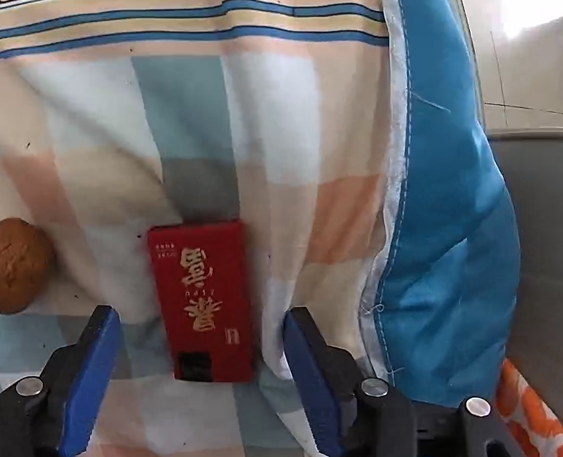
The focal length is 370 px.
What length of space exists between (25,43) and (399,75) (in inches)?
5.32

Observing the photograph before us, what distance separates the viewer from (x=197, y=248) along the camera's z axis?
0.12m

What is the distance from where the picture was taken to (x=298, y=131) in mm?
113

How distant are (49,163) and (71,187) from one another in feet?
0.04

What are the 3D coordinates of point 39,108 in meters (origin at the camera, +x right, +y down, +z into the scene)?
(-0.087, -0.045, 0.110)

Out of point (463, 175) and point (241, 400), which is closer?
point (463, 175)

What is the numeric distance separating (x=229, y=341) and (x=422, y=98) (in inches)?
4.33

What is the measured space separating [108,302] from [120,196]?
0.151ft

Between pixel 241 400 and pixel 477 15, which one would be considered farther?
pixel 477 15

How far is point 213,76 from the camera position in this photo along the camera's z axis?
110 mm

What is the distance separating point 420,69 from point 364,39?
22 millimetres

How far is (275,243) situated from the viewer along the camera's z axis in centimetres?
12.4

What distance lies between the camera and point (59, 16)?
3.96 inches

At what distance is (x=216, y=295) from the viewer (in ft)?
0.41

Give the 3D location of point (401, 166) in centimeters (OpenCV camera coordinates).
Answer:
(4.1, -2.0, 11.9)

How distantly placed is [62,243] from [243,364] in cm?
8.6

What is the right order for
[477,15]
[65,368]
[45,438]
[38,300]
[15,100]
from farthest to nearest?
[477,15] → [38,300] → [15,100] → [65,368] → [45,438]

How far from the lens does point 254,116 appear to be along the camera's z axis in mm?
111

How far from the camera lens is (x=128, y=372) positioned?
14.7cm

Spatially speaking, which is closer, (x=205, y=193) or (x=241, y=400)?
(x=205, y=193)

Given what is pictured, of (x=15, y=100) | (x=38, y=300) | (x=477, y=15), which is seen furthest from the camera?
(x=477, y=15)

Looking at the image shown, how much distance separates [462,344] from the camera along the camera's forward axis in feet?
0.50

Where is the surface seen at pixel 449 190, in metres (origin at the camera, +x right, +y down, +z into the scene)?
(0.062, -0.013, 0.125)
